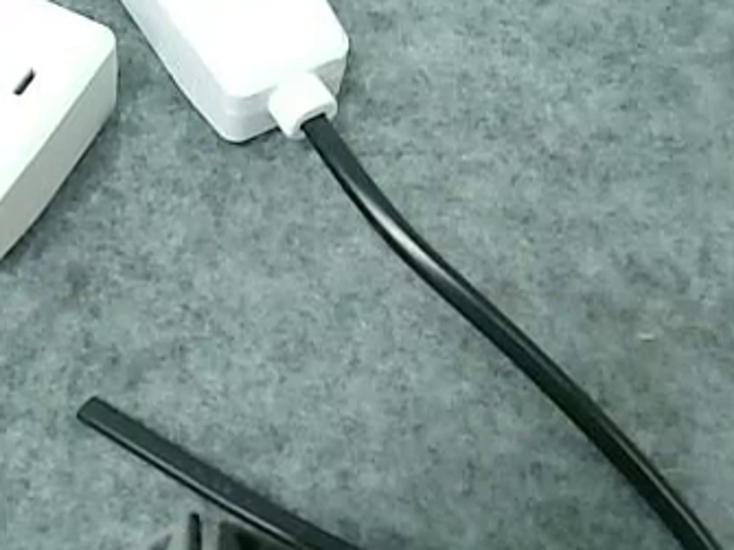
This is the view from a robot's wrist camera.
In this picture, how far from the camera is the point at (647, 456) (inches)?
6.9 inches
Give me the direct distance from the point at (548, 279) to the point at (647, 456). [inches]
1.5 inches
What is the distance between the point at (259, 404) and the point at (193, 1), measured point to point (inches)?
2.9 inches
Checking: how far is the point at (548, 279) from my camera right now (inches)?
7.6 inches
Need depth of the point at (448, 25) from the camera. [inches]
8.6 inches
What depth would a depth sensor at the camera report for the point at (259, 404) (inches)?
6.7 inches
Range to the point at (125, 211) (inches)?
7.3 inches
